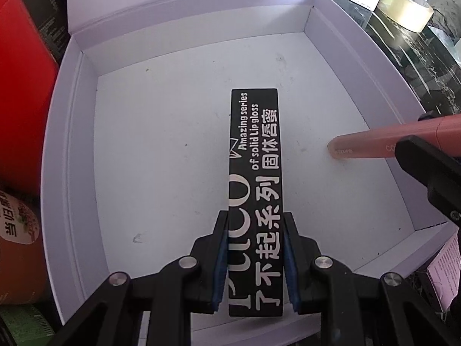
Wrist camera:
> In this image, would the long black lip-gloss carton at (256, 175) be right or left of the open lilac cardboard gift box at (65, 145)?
right
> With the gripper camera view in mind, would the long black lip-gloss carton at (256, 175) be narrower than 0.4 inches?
no
